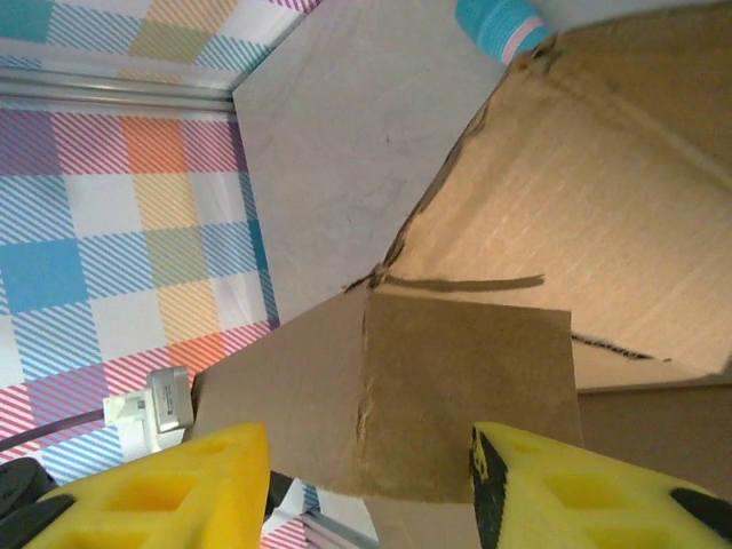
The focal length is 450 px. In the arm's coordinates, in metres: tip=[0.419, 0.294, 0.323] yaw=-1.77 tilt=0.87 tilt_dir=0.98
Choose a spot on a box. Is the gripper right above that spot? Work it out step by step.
Box: at (458, 389)
Spot straight below the gripper: (374, 442)
Gap right in the picture: about 0.005 m
Gap up in the picture: about 0.008 m
Picture right, in the arm's axes = (cos(yaw), sin(yaw)) = (cos(-1.77), sin(-1.77)) = (-0.198, -0.980)
Picture up, in the arm's axes = (-sin(yaw), cos(yaw)) = (0.980, -0.198)
Move = gap right * picture right + gap up * picture up = 0.005 * (-0.198, -0.980) + 0.008 * (0.980, -0.198) = (0.007, -0.006) m
Goal = tip + move = (0.419, 0.294) + (0.007, -0.006) = (0.426, 0.288) m
Length of the move = sqrt(0.007^2 + (-0.006)^2) = 0.009 m
Lined up (within 0.02 m)? 0.009 < 0.02, so yes
